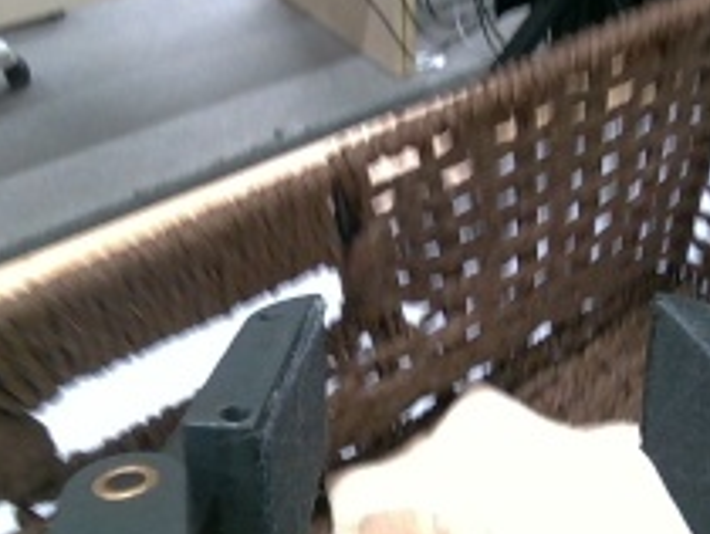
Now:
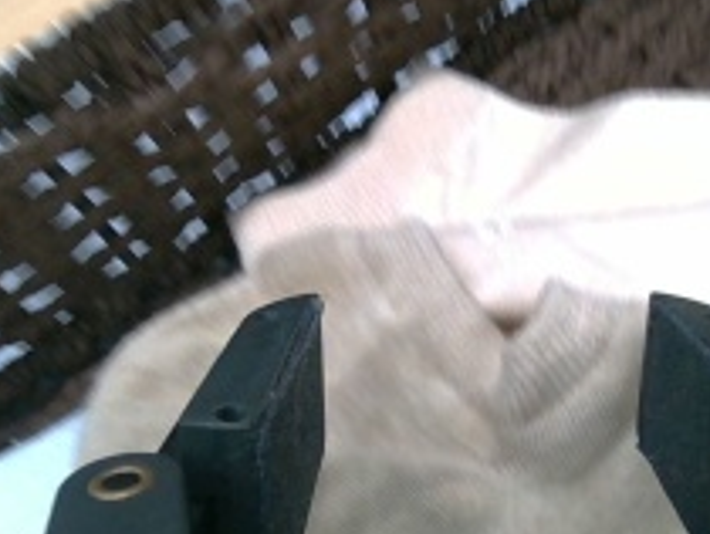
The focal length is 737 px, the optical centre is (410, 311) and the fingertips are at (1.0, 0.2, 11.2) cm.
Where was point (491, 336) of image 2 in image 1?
out of view
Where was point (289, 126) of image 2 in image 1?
[374, 409]
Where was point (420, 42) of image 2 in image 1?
[473, 357]
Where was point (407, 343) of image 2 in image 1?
out of view
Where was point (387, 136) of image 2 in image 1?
[444, 429]
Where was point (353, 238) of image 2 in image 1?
[429, 516]
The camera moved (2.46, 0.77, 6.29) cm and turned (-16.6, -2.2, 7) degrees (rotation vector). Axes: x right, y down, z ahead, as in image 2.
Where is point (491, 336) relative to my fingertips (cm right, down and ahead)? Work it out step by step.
Same point in image 1: out of view, so can't triangulate
Depth by eye ≈ 11.9 cm
Right of the camera = (x − centre x) × depth ÷ focal length = (491 − 410) × 11.9 ÷ 737 = 1.3 cm
Down from the camera = (y − centre y) × depth ÷ focal length = (336 − 311) × 11.9 ÷ 737 = 0.4 cm
From the fingertips = (right, down, depth) − fingertips = (1.3, 0.4, 11.9) − (1.0, 0.2, 11.2) = (0.3, 0.2, 0.7) cm
Between the fingers? maybe
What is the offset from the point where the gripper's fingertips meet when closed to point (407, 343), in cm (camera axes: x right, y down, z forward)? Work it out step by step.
Same point in image 1: out of view, so can't triangulate
Depth by eye ≈ 11.9 cm
Right of the camera = (x − centre x) × depth ÷ focal length = (407 − 410) × 11.9 ÷ 737 = 0.0 cm
Down from the camera = (y − centre y) × depth ÷ focal length = (343 − 311) × 11.9 ÷ 737 = 0.5 cm
From the fingertips = (right, down, depth) − fingertips = (0.0, 0.5, 11.9) − (1.0, 0.2, 11.2) = (-1.0, 0.3, 0.7) cm
Between the fingers? maybe
